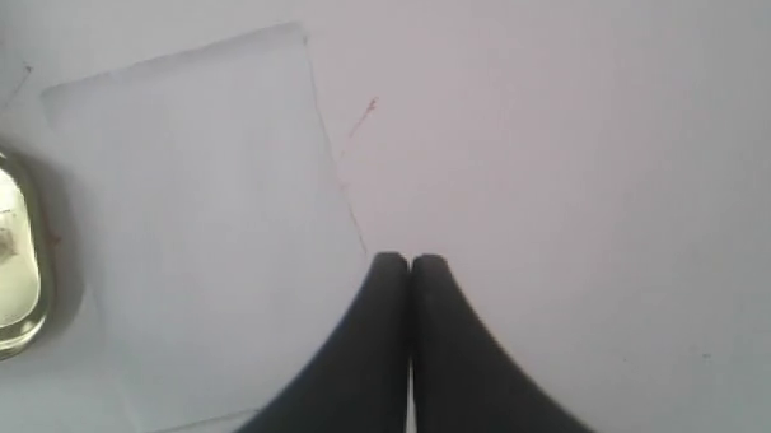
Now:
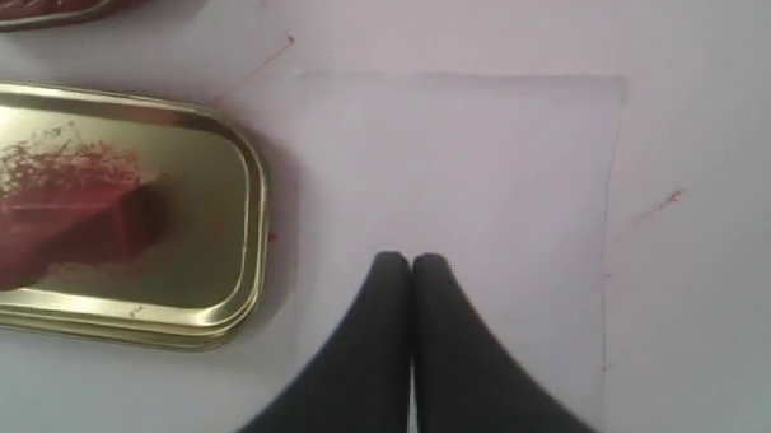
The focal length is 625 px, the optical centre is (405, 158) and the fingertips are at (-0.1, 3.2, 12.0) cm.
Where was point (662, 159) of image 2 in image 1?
[351, 79]
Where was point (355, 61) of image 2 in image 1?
[85, 70]
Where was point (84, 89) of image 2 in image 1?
out of view
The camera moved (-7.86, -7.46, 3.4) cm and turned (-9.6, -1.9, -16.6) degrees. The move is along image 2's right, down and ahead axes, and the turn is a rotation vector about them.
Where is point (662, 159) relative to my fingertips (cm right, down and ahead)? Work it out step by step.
Same point in image 1: (351, 79)
Lens distortion: small
Corrected for the turn = (351, 79) rotated by (9.6, 1.9, 16.6) degrees = (411, -39)
Parallax in x = 411 - 662 = -251 px
Pixels from centre = 411 - 405 = 6 px
Depth = (focal length × move right - pixels from centre × move ahead) / parallax = (625 × (-7.86) - 6 × 3.4) / (-251) = (-4912.5 - 20.4) / (-251) = -4932.9 / (-251) = 19.7 cm
Right of the camera = (x - centre x) × depth / focal length = (662 - 405) × 19.7 / 625 = 8.1 cm
Down from the camera = (y - centre y) × depth / focal length = (159 - 158) × 19.7 / 625 = 0.0 cm
Offset = (right, down, depth) - fingertips = (8.1, 0.0, 19.7) - (-0.1, 3.2, 12.0) = (8.2, -3.2, 7.7) cm
If I closed now, would that point be between the fingertips? no
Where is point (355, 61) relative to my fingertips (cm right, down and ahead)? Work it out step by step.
Same point in image 1: (85, 70)
Lens distortion: small
Corrected for the turn = (85, 70) rotated by (9.6, 1.9, 16.6) degrees = (150, -126)
Parallax in x = 150 - 355 = -205 px
Pixels from centre = 150 - 405 = -255 px
Depth = (focal length × move right - pixels from centre × move ahead) / parallax = (625 × (-7.86) - (-255) × 3.4) / (-205) = (-4912.5 - (-867)) / (-205) = -4045.5 / (-205) = 19.7 cm
Right of the camera = (x - centre x) × depth / focal length = (355 - 405) × 19.7 / 625 = -1.6 cm
Down from the camera = (y - centre y) × depth / focal length = (61 - 158) × 19.7 / 625 = -3.1 cm
Offset = (right, down, depth) - fingertips = (-1.6, -3.1, 19.7) - (-0.1, 3.2, 12.0) = (-1.5, -6.3, 7.7) cm
If I closed now, would that point be between the fingertips? no
